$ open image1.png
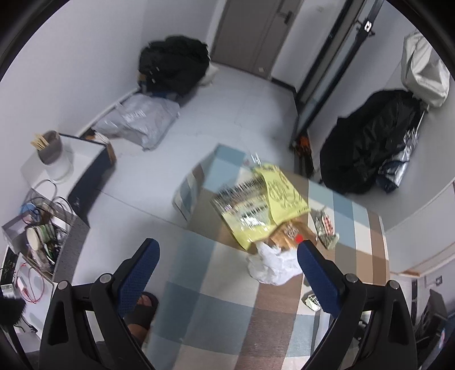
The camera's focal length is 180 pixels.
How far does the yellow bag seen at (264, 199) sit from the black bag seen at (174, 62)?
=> 88.2cm.
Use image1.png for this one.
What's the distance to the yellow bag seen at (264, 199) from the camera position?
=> 21.7cm.
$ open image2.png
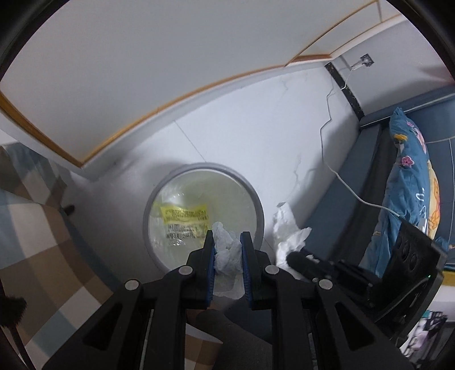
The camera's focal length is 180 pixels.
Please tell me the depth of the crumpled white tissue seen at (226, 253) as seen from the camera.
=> 10.4cm.
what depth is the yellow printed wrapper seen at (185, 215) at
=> 39.2cm.
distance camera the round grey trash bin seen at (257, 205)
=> 30.0cm.
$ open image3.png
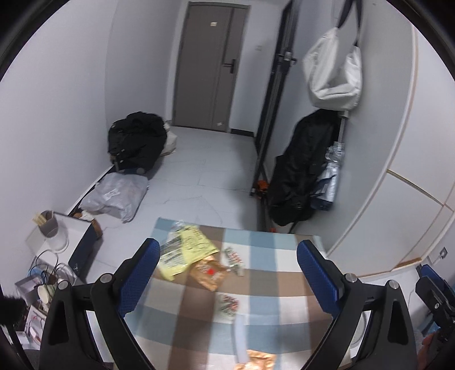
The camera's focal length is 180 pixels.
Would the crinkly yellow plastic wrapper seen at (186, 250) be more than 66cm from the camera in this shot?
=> No.
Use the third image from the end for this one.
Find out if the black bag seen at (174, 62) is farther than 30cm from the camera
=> Yes.
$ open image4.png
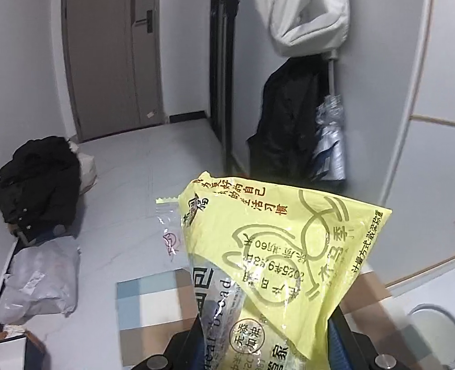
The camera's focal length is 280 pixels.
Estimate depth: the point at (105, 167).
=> 178.2cm.
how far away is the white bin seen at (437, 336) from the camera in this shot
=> 52.7cm.
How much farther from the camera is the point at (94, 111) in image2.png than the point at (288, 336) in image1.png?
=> 3.9cm.
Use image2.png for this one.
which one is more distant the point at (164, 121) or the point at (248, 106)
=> The point at (248, 106).
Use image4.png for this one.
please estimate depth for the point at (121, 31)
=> 194.1cm.
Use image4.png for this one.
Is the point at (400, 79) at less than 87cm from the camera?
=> Yes.
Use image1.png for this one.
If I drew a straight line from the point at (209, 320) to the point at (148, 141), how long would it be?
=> 74.1cm.
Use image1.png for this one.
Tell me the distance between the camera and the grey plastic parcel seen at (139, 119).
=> 67.3cm.
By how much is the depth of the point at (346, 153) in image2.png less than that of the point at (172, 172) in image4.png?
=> 82.7cm.
